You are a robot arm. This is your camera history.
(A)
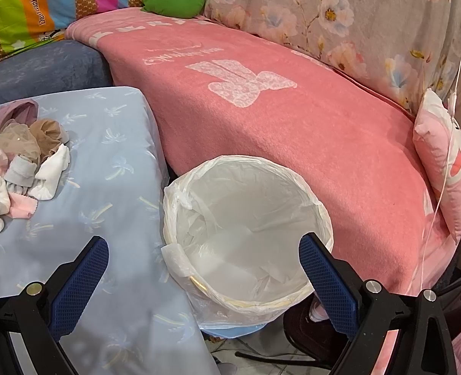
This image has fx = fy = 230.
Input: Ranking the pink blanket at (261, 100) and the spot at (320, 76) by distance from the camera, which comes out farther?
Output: the spot at (320, 76)
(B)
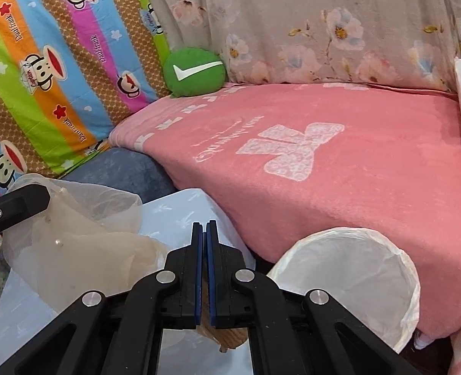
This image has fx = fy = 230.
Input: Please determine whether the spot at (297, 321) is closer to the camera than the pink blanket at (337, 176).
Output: yep
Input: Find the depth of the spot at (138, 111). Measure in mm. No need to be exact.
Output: approximately 1141 mm
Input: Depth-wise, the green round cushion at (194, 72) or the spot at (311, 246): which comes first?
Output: the spot at (311, 246)
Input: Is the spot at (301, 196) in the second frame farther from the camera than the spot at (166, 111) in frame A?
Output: nope
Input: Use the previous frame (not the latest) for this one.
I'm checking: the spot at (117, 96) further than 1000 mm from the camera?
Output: nope
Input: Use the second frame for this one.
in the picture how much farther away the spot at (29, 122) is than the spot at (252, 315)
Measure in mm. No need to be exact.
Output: approximately 629 mm
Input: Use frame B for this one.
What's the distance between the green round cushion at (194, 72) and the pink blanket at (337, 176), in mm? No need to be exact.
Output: approximately 1024 mm
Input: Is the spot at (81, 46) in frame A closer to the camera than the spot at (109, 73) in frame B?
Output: yep
